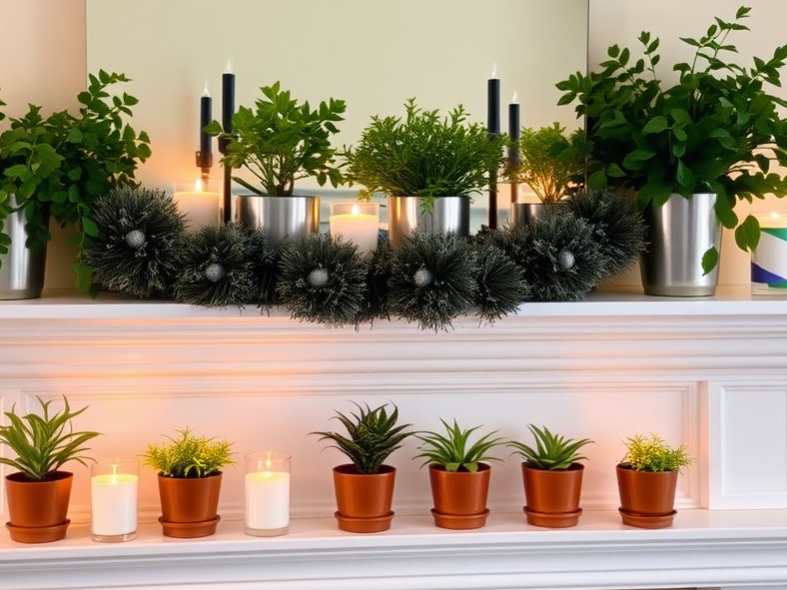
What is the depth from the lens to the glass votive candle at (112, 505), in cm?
160.6
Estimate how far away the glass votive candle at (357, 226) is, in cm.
166.1
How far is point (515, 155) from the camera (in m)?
1.85
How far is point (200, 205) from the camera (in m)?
1.71
